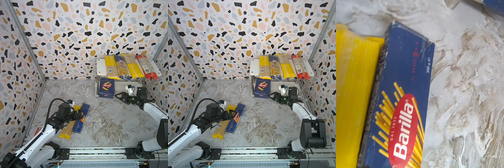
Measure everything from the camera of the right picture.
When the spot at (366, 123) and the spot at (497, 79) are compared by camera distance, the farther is the spot at (497, 79).
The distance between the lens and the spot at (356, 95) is 18.4 cm.
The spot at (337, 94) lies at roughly 17.7 cm from the camera.
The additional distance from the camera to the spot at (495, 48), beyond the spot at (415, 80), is 15.3 cm.
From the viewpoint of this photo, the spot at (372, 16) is 24.1 cm away.
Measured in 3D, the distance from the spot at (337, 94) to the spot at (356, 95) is 1.8 cm.
